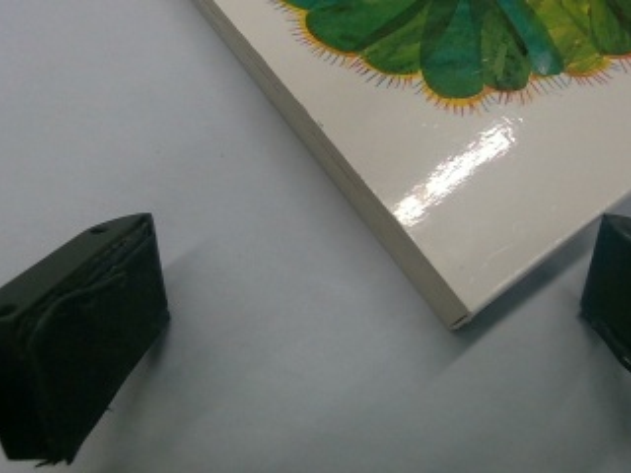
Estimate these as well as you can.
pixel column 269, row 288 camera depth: 3.9 inches.
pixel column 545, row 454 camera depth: 3.2 inches.
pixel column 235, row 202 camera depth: 4.2 inches.
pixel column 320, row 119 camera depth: 3.8 inches.
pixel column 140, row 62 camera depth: 5.0 inches.
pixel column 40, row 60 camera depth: 5.1 inches.
